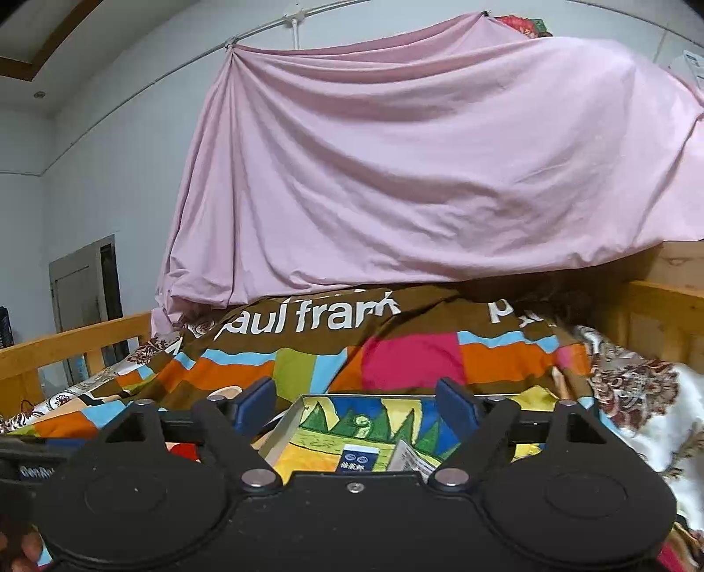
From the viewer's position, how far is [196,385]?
481 millimetres

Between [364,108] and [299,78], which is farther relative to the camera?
[299,78]

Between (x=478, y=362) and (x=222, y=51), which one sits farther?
(x=222, y=51)

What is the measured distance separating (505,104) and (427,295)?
39.7cm

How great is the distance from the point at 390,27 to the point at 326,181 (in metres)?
0.70

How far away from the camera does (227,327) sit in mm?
600

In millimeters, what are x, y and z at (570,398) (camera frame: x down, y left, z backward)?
(118, -268, -335)

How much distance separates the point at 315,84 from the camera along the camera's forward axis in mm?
719

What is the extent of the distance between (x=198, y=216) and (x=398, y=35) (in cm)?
84.1

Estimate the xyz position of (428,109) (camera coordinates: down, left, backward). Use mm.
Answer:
(-395, -148, -576)

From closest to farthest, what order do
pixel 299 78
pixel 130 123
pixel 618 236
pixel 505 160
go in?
1. pixel 618 236
2. pixel 505 160
3. pixel 299 78
4. pixel 130 123

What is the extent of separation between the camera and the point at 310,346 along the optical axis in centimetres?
53.8

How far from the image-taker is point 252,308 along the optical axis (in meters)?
0.65

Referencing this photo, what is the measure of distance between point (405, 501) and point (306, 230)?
2.405ft

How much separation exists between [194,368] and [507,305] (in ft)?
1.79

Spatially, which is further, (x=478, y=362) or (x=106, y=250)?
(x=106, y=250)

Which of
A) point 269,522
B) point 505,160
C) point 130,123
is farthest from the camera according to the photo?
point 130,123

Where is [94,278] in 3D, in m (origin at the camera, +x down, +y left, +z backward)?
(-0.121, 1.233, -1.193)

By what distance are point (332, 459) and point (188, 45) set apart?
1.69 m

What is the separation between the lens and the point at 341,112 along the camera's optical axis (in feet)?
2.27

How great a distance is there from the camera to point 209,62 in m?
0.99

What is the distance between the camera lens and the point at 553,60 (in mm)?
410

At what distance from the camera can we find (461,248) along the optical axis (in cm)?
55.5
